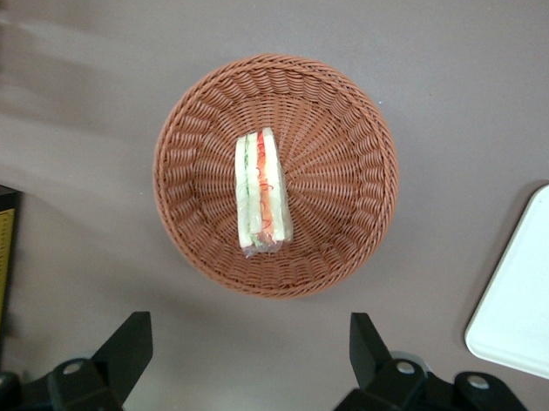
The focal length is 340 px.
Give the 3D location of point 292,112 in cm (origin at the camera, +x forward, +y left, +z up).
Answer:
(42.3, -2.2, 11.6)

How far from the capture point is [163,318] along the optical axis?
51.6 cm

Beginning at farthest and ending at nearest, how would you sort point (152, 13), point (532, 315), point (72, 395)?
1. point (532, 315)
2. point (152, 13)
3. point (72, 395)

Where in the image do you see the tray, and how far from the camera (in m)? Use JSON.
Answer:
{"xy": [520, 293], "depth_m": 0.458}

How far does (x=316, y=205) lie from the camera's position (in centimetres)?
44.4

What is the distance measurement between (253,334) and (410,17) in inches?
18.74

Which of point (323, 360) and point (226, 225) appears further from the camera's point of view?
point (323, 360)

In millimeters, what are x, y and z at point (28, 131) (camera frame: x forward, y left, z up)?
(471, 342, 103)

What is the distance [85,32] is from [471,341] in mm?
671

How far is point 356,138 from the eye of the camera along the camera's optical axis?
16.37 inches

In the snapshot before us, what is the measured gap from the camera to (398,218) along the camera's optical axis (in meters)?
0.453

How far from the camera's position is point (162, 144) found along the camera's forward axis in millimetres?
405

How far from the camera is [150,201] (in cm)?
47.8

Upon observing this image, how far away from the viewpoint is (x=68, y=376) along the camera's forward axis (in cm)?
10.0

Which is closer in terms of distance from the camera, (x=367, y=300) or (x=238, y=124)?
(x=238, y=124)

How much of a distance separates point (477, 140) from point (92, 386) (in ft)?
1.545

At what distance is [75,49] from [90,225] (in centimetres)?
23.8

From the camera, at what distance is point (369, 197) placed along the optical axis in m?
0.421
